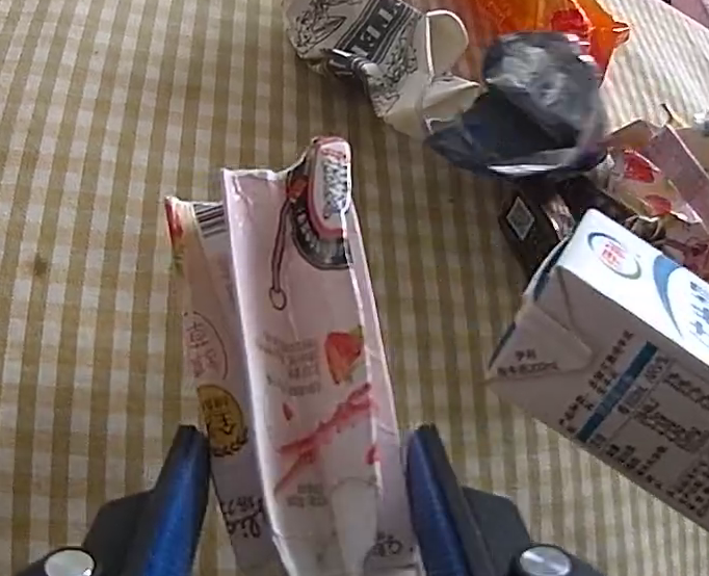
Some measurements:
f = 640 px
Compute the depth of the spot at pixel [82, 509] in camera coordinates. (Unit: centimetres)
~15.1 centimetres.
Is it the case that the spot at pixel [231, 68] is closer to the camera than the spot at pixel [143, 292]? Answer yes or no.
No.
Which object lies further away from the lens, the spot at pixel [567, 188] or the spot at pixel [596, 263]?
The spot at pixel [567, 188].
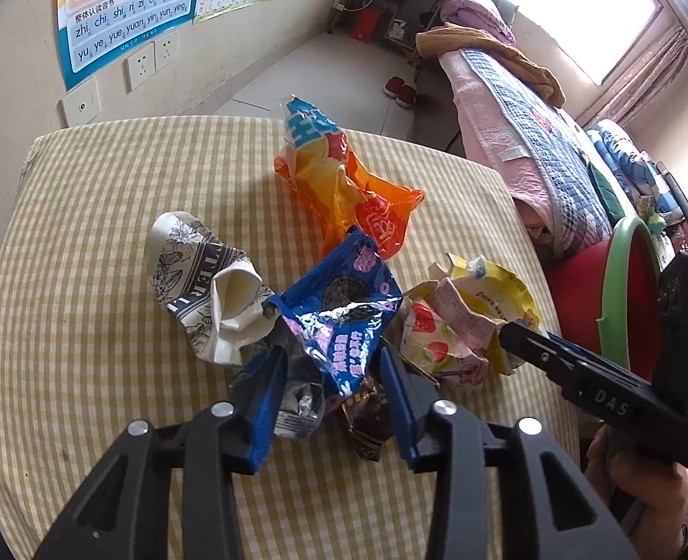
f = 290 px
Compute the depth of the spot at pixel [550, 259] in camera coordinates. (Unit: centimetres)
~33.2 centimetres.
Is it the case that the spot at pixel [489, 217] is closer to the camera than the spot at pixel [297, 418]? Answer yes or no.
No.
Which object lies further away from the lens, the spot at pixel [216, 228] or the spot at pixel [250, 295]?
The spot at pixel [216, 228].
